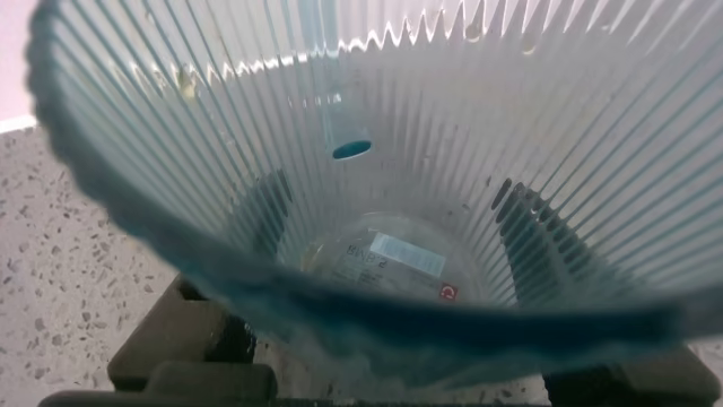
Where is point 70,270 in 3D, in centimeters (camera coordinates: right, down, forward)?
(-10.7, 2.4, 13.5)

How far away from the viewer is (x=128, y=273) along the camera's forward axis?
136 millimetres

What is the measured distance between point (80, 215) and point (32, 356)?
0.05 meters

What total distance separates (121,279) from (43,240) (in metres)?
0.04

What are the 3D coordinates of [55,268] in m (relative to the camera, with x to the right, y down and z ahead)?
(-0.113, 0.023, 0.135)

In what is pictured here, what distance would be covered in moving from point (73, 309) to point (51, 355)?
0.01 m

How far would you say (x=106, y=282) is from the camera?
5.26 inches

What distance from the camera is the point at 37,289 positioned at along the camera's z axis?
131 millimetres

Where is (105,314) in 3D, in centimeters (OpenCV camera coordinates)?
(-8.9, 3.8, 12.8)

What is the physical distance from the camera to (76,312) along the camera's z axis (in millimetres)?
128

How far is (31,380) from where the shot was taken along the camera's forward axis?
11.6cm

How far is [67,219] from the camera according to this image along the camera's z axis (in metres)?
0.15

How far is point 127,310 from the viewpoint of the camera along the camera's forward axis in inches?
5.08

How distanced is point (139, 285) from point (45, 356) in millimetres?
34

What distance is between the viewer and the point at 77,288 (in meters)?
0.13

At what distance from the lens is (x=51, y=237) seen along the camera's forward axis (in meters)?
0.14
